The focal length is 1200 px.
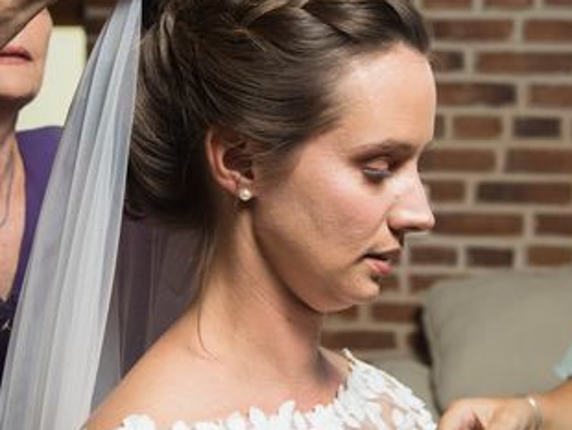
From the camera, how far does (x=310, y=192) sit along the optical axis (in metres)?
1.26

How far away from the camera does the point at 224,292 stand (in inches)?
52.6

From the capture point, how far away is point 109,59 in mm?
1340

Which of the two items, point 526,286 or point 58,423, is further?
point 526,286

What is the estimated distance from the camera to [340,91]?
125 centimetres

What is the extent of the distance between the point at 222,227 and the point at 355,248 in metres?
0.18

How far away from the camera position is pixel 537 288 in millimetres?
3190

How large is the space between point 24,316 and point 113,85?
0.28m

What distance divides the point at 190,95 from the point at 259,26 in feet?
0.40

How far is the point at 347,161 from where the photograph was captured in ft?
4.09

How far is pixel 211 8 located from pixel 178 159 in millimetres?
186

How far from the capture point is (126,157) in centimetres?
132

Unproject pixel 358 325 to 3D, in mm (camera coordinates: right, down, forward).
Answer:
(211, 321, 3484)

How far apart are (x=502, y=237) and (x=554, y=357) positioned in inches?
19.3

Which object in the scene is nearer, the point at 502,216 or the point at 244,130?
the point at 244,130

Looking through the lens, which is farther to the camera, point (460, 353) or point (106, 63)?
point (460, 353)

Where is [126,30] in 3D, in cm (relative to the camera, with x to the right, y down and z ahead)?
(-18, -20, 132)

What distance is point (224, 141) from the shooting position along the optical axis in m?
1.30

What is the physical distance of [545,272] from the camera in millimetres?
3314

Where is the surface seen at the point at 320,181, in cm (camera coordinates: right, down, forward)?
(4, -3, 125)

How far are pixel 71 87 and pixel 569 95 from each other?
70.6 inches
